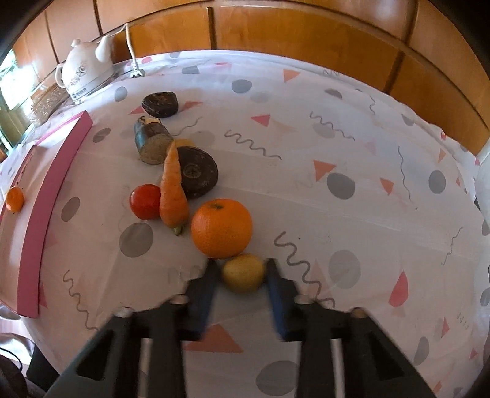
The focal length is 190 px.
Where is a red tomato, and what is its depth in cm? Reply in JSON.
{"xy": [145, 201], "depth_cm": 12.4}
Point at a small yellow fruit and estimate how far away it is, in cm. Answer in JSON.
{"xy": [243, 272], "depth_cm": 10.2}
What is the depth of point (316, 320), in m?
0.062
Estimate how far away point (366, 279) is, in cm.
11.6
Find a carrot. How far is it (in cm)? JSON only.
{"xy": [172, 190], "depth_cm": 11.7}
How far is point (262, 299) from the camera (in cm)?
11.1
